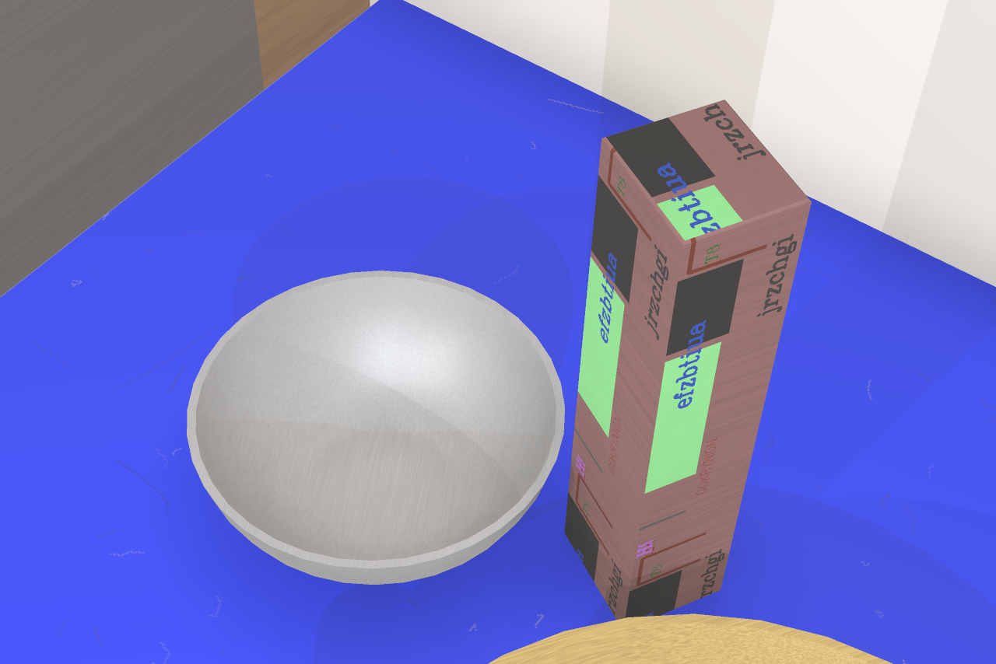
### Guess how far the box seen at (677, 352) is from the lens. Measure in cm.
44.9

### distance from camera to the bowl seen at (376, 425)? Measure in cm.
61.0

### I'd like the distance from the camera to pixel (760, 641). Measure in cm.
51.1

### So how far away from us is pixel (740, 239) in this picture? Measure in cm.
42.4

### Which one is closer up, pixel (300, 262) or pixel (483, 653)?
pixel (483, 653)

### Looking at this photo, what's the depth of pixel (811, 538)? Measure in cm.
58.6

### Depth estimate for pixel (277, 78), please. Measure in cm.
191.8

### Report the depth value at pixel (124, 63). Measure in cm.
82.7

